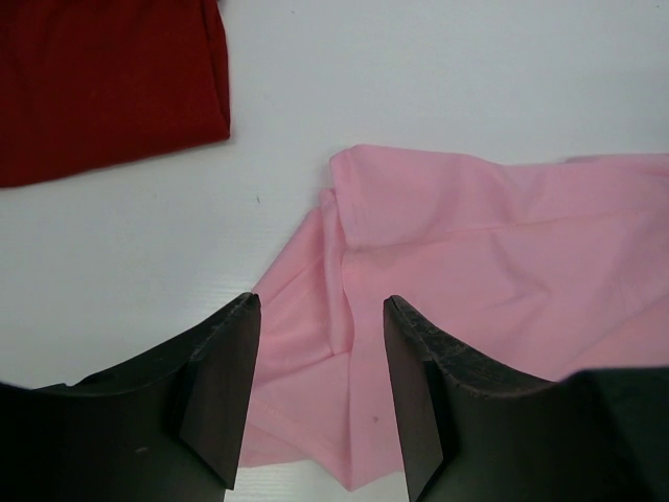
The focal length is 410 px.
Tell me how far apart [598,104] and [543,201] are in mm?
107

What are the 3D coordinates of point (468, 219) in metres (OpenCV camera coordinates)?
(0.111, -0.032, 0.344)

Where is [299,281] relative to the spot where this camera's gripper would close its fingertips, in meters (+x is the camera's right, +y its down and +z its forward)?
(-0.026, 0.005, 0.191)

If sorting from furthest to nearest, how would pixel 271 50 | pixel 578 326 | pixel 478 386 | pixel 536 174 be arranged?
pixel 271 50, pixel 536 174, pixel 578 326, pixel 478 386

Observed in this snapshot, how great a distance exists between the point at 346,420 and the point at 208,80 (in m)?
0.310

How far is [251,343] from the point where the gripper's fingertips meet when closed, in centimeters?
3.0

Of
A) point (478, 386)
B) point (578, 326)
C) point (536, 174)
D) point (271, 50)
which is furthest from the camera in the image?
point (271, 50)

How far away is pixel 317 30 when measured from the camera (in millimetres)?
386

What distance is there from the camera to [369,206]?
34.7 cm

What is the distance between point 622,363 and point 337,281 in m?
0.230

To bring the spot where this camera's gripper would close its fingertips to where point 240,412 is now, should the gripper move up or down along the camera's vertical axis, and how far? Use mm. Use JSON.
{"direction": "down", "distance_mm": 30}

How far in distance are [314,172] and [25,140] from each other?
256 millimetres

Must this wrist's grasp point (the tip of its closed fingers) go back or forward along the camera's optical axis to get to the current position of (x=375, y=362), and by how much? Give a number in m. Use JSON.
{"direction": "forward", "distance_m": 0.176}

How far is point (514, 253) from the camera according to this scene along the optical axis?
1.106 feet

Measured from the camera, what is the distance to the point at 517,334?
0.324m

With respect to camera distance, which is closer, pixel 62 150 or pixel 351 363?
pixel 351 363

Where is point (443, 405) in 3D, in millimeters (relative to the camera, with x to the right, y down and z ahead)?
(17, 24, 66)

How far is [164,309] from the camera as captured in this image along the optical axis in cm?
34.1

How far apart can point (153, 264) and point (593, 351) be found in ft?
1.204

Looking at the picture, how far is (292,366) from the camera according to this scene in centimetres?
32.8

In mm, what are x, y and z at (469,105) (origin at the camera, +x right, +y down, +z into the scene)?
(119, -136, 365)

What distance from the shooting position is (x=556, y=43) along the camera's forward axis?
0.374 meters

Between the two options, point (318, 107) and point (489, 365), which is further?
point (318, 107)

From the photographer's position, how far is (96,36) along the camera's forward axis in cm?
36.2

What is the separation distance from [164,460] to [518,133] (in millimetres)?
374

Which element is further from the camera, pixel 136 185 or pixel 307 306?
pixel 136 185

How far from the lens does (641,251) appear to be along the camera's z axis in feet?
1.082
